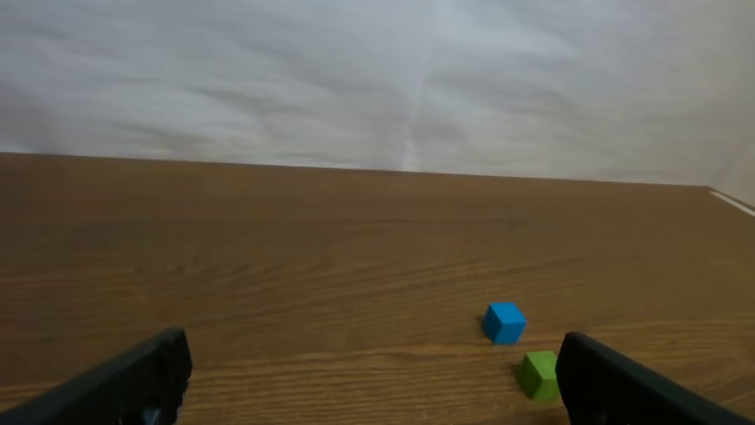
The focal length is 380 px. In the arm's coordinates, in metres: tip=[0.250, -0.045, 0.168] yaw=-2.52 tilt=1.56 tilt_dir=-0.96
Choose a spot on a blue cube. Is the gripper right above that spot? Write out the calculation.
Blue cube: at (504, 321)
Where the gripper would land: below the image
Error right in the image ≈ 0.136 m
Error up in the image ≈ 0.200 m
Image right, in the arm's axes = (cos(yaw), sin(yaw)) = (cos(-2.52), sin(-2.52)) = (-0.813, -0.582)
Image up, in the arm's axes = (-sin(yaw), cos(yaw)) = (0.582, -0.813)
Move = error right · image right + error up · image up = 0.136 · (-0.813, -0.582) + 0.200 · (0.582, -0.813) = (0.006, -0.242) m
Goal = tip + move = (0.250, -0.045) + (0.006, -0.242) = (0.256, -0.287) m
Length of the move = √(0.006² + (-0.242)²) = 0.242 m
Lined up (within 0.02 m)? 0.242 ≥ 0.02, so no
